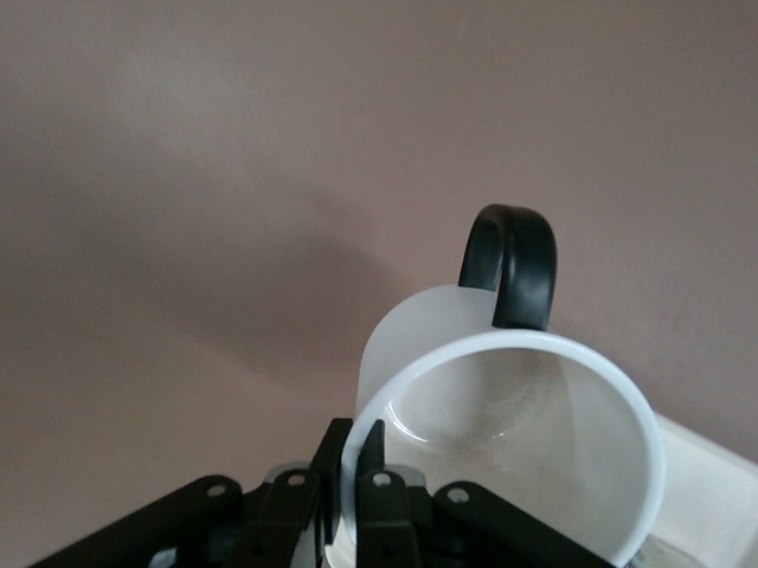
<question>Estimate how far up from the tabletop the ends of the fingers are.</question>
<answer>The drop is 17.4 centimetres.</answer>
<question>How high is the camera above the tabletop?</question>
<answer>It's 33.2 centimetres up.</answer>
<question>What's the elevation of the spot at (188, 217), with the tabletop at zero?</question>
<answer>It's 0.0 centimetres up.</answer>
